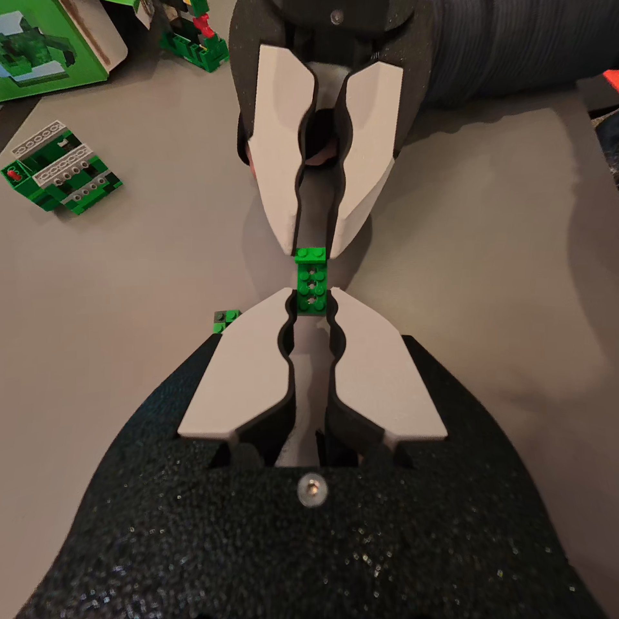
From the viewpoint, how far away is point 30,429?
166 millimetres

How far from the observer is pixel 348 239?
5.19 inches

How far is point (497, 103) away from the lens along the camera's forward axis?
23.1 centimetres

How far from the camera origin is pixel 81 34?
269 mm

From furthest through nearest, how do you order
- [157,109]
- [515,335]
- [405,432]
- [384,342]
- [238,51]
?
[157,109], [515,335], [238,51], [384,342], [405,432]

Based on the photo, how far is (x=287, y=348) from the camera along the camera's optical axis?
0.104 meters

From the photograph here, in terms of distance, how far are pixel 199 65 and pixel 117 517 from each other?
41.3cm

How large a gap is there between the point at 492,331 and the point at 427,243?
7.2 cm

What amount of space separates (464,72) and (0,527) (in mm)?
425

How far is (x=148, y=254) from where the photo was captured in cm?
20.9

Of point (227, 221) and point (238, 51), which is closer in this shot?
point (238, 51)

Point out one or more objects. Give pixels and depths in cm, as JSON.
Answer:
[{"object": "table", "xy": [134, 267], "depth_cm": 20.5}, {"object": "box", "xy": [43, 50], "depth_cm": 27.3}, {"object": "long green plate", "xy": [311, 291], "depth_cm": 13.6}]

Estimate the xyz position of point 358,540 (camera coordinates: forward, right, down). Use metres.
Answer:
(0.043, 0.008, 0.039)

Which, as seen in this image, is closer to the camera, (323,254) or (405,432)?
(405,432)

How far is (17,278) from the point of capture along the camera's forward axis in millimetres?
213

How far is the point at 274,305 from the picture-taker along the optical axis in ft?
0.365

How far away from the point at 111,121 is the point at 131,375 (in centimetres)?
28.5

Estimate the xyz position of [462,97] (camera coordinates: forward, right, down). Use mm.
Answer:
(216, 127, -176)
